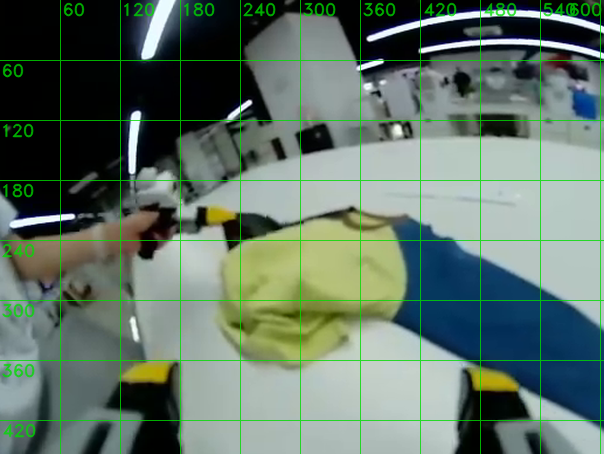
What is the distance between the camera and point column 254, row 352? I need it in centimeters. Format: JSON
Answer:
{"estimate_cm": 24.6}
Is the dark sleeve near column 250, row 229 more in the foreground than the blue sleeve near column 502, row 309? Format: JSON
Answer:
{"estimate": false}
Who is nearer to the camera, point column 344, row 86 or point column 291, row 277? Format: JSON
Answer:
{"estimate": "point column 291, row 277"}
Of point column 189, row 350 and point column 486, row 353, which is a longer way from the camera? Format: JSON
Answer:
{"estimate": "point column 189, row 350"}
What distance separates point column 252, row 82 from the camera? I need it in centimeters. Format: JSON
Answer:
{"estimate_cm": 321.6}
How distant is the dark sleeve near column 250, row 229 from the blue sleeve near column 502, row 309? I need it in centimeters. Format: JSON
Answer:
{"estimate_cm": 37.5}
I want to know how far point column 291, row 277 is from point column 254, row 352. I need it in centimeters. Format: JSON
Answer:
{"estimate_cm": 9.7}
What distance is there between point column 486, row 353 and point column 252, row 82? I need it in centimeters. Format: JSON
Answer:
{"estimate_cm": 395.2}
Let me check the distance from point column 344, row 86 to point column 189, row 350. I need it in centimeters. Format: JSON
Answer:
{"estimate_cm": 331.3}
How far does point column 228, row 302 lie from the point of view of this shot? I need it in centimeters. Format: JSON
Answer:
{"estimate_cm": 30.5}
